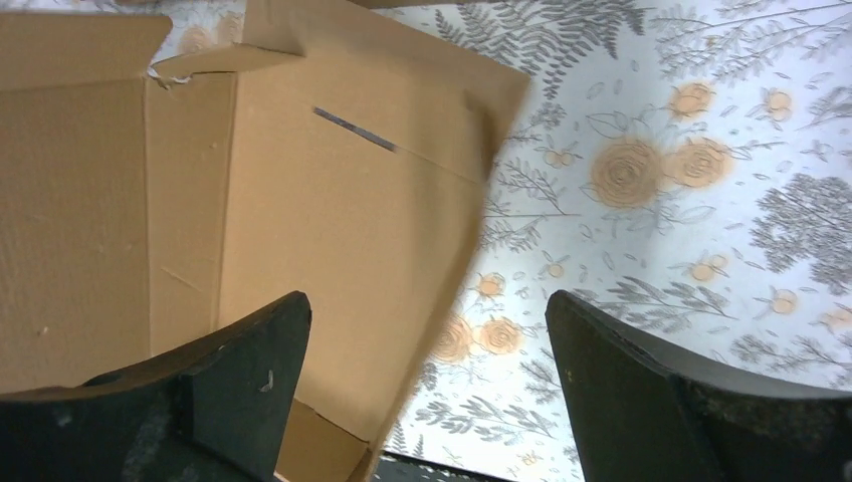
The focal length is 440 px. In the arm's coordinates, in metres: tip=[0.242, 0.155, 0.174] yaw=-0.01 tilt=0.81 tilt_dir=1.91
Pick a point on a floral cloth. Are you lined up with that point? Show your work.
Floral cloth: pixel (669, 200)
Where the gripper would land if lowered straight down: (512, 242)
Gap right in the image: about 0.098 m
Gap up in the image: about 0.031 m
Image right, in the arm's axes = (cos(yaw), sin(yaw)) = (cos(-0.01), sin(-0.01)) = (1.000, -0.010)
Image up, in the arm's axes = (-sin(yaw), cos(yaw)) = (0.010, 1.000)
Move = gap right * image right + gap up * image up = 0.098 * (1.000, -0.010) + 0.031 * (0.010, 1.000) = (0.098, 0.030) m
New position = tip + move = (0.242, 0.155) + (0.098, 0.030) = (0.340, 0.185) m
Length of the move = sqrt(0.098^2 + 0.030^2) = 0.102 m
Lined up (within 0.02 m)? 0.102 >= 0.02, so no
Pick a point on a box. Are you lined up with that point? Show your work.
Box: pixel (232, 180)
Where the gripper would land if lowered straight down: (512, 242)
Gap right in the image: about -0.215 m
Gap up in the image: about 0.046 m
Image right, in the arm's axes = (cos(yaw), sin(yaw)) = (cos(-0.01), sin(-0.01)) = (1.000, -0.010)
Image up, in the arm's axes = (-sin(yaw), cos(yaw)) = (0.010, 1.000)
Move = gap right * image right + gap up * image up = -0.215 * (1.000, -0.010) + 0.046 * (0.010, 1.000) = (-0.215, 0.048) m
New position = tip + move = (0.242, 0.155) + (-0.215, 0.048) = (0.027, 0.203) m
Length of the move = sqrt((-0.215)^2 + 0.048^2) = 0.220 m
Lined up (within 0.02 m)? 0.220 >= 0.02, so no
